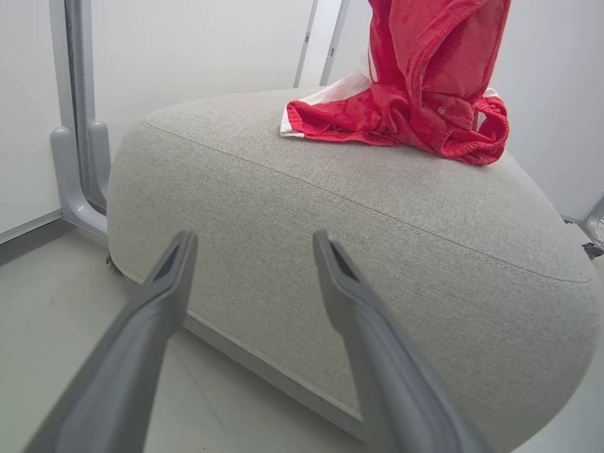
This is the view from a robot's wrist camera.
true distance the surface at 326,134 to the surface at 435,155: 0.128 m
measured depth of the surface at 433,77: 0.320 m
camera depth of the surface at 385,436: 0.056 m
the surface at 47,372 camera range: 0.386 m
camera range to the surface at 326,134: 0.336 m
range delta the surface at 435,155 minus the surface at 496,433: 0.068 m
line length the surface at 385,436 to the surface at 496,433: 0.325 m
